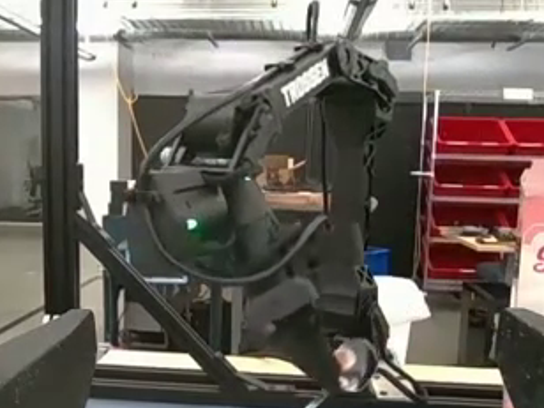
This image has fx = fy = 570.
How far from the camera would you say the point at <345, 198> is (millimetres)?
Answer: about 641 mm
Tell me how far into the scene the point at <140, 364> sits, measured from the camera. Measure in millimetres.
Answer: about 743 mm
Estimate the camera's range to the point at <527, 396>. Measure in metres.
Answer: about 0.097 m
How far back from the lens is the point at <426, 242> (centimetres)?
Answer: about 347.9 cm
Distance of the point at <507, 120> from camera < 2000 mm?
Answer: no
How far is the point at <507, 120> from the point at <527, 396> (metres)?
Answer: about 3.794 m
